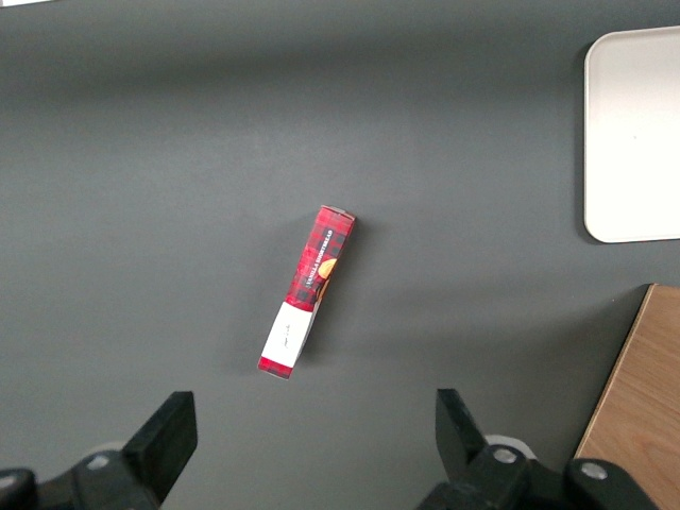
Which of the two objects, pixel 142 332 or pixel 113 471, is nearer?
pixel 113 471

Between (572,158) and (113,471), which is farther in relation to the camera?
(572,158)

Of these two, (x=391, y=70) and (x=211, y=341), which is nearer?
(x=391, y=70)

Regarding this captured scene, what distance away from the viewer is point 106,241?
1.854ft

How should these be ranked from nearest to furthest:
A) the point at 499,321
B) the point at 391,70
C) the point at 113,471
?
1. the point at 113,471
2. the point at 391,70
3. the point at 499,321

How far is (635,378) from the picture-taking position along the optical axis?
1.722ft

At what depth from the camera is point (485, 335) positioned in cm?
56.9

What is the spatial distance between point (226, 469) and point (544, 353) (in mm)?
489

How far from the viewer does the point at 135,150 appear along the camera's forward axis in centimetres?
54.8

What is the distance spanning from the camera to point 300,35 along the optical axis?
523mm

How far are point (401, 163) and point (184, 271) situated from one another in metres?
0.329

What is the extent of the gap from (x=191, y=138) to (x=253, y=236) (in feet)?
0.498

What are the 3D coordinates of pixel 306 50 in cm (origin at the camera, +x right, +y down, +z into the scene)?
(-4.7, -26.9, 52.5)

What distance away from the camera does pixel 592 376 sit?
57.3 cm

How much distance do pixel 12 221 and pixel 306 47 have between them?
466 mm

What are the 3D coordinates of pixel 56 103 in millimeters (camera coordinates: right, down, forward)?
(-379, -208, 542)

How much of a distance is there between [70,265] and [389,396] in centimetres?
48.3

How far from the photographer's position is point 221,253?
563mm

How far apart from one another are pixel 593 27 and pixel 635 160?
7.00 inches

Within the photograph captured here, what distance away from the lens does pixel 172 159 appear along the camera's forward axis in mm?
549

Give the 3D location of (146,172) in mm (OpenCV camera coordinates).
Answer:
(-265, -118, 552)

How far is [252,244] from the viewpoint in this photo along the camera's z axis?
22.10 inches

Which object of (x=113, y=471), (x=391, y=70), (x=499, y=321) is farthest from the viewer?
(x=499, y=321)
